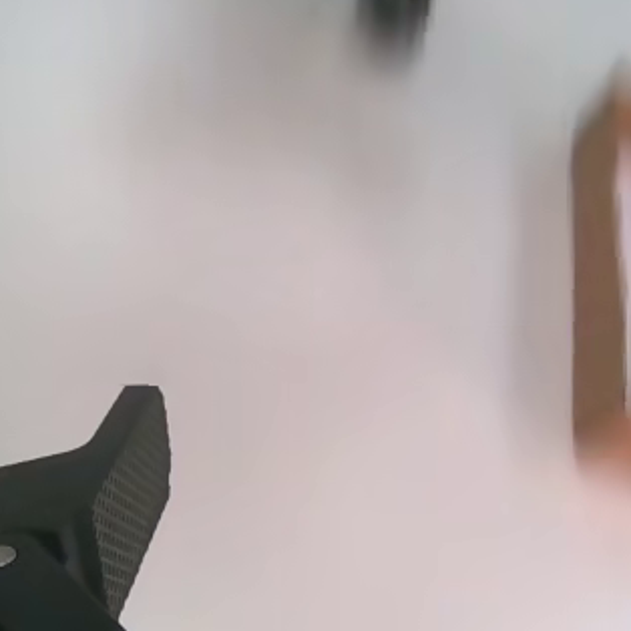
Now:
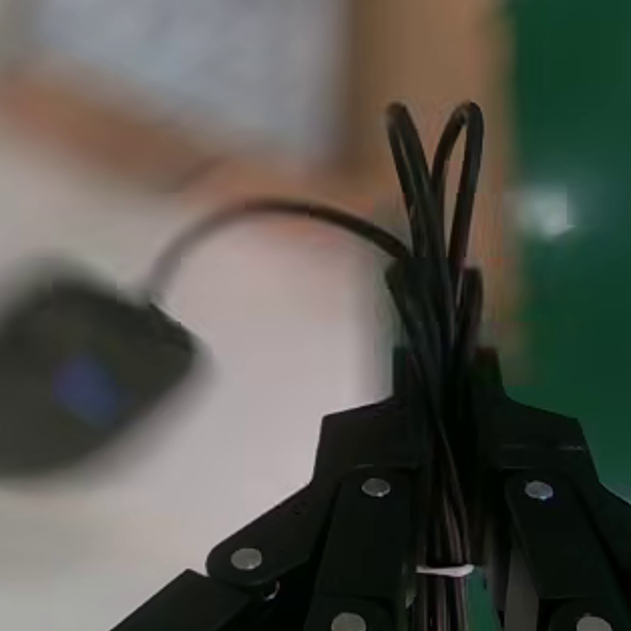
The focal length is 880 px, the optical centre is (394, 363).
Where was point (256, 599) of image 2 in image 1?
on the gripper
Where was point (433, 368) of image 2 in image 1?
moved
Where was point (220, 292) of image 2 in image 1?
out of view
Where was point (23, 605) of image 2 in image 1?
out of view
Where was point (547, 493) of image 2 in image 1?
on the gripper
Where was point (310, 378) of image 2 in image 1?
out of view
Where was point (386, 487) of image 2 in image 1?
on the gripper
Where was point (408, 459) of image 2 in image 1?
on the gripper
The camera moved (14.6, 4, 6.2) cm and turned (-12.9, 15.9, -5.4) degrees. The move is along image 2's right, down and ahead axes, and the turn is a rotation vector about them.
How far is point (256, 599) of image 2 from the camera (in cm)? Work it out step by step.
Same point in image 1: it moves with the camera, so can't triangulate
Estimated depth ≈ 9.5 cm
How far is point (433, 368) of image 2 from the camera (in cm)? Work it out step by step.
Same point in image 1: it moved, so can't triangulate
Estimated depth ≈ 14.4 cm
